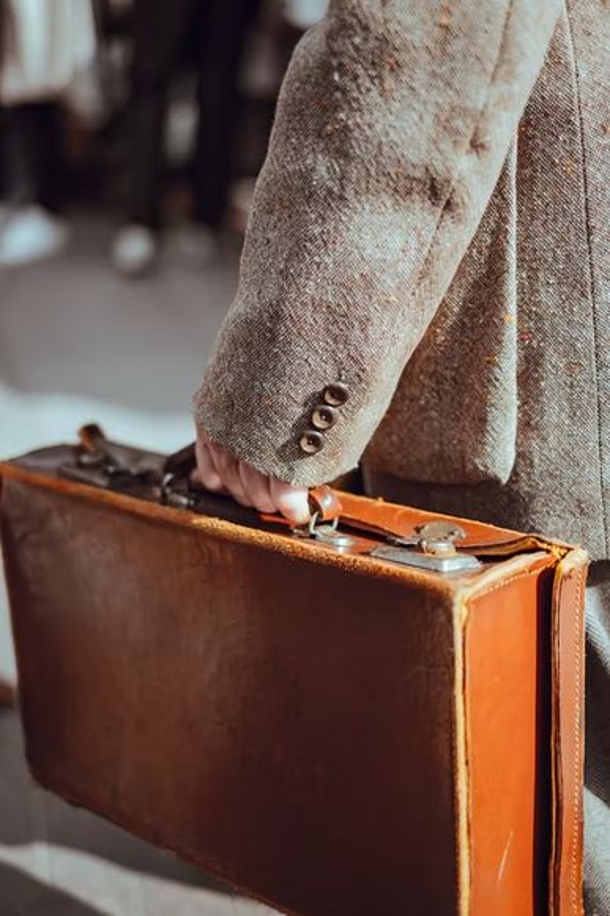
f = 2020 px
<question>how far the suitcase handle seen at (189, 462) from the surface at (316, 741)
[centimetres] No need to be exact.</question>
<answer>I get 21cm.</answer>
<question>how far the surface at (347, 344) from the suitcase latch seen at (429, 549)
[centimetres] No need to be exact.</question>
<answer>I get 13cm.</answer>
<question>how far the surface at (363, 219) from the surface at (327, 634)
[centimetres] No need to be exact.</question>
<answer>I get 26cm.</answer>
<question>Give the depth of the suitcase handle seen at (189, 462) relative to the camera. [centimetres] No need to be exact.</question>
<answer>Roughly 136cm.</answer>
<question>What depth does the camera see the surface at (327, 634) at in centimetres? No need to be exact.</question>
<answer>124cm or so.</answer>
<question>If I'm looking through this camera, how far away is the suitcase latch seen at (429, 549) in centimetres? No need to be exact.</question>
<answer>About 121cm from the camera.</answer>
<question>How far back from the lens is the surface at (347, 344) in centimetres? No need to be exact.</question>
<answer>I'd say 120cm.</answer>
<question>does the surface at (316, 741) sit further than 200cm away from the lens</question>
<answer>No</answer>
